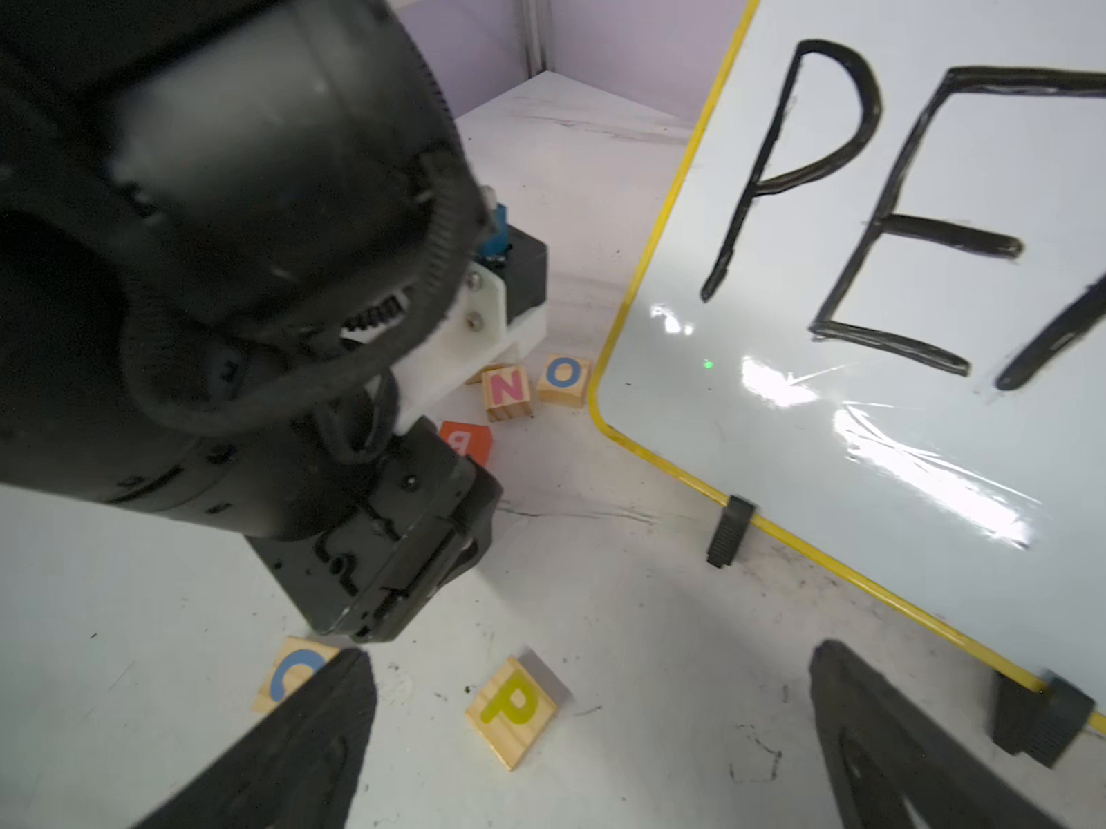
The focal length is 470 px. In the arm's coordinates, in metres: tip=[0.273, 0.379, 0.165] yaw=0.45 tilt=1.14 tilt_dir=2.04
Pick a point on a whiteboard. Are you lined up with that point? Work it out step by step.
Whiteboard: pixel (1006, 505)
Spot straight below the gripper: (600, 743)
Gap right in the image ≈ 0.176 m
Gap up in the image ≈ 0.075 m
Image right, in the arm's axes = (cos(yaw), sin(yaw)) = (cos(0.45), sin(0.45)) = (0.900, 0.435)
Image up, in the arm's axes = (-sin(yaw), cos(yaw)) = (-0.435, 0.900)
Move = gap right × image right + gap up × image up = 0.176 × (0.900, 0.435) + 0.075 × (-0.435, 0.900) = (0.126, 0.144) m
New position = tip + move = (0.273, 0.379) + (0.126, 0.144) = (0.399, 0.523) m
Length of the move = √(0.126² + 0.144²) = 0.191 m
Lined up (within 0.02 m)? 0.191 ≥ 0.02, so no
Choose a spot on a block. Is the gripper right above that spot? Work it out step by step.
Block: pixel (513, 709)
Spot straight below the gripper: (600, 743)
Gap right in the image ≈ -0.037 m
Gap up in the image ≈ 0.010 m
Image right, in the arm's axes = (cos(yaw), sin(yaw)) = (cos(0.45), sin(0.45)) = (0.900, 0.435)
Image up, in the arm's axes = (-sin(yaw), cos(yaw)) = (-0.435, 0.900)
Move = gap right × image right + gap up × image up = -0.037 × (0.900, 0.435) + 0.010 × (-0.435, 0.900) = (-0.038, -0.007) m
New position = tip + move = (0.273, 0.379) + (-0.038, -0.007) = (0.235, 0.372) m
Length of the move = √((-0.038)² + (-0.007)²) = 0.039 m
Lined up (within 0.02 m)? 0.039 ≥ 0.02, so no
